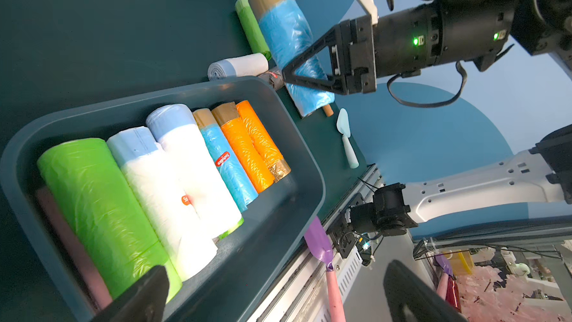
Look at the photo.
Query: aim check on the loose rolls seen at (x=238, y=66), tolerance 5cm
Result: No.
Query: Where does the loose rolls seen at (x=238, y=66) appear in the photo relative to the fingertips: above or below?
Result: Above.
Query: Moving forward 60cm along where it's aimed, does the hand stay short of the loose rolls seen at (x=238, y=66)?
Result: No.
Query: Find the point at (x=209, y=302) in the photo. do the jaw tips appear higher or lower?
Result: Higher.
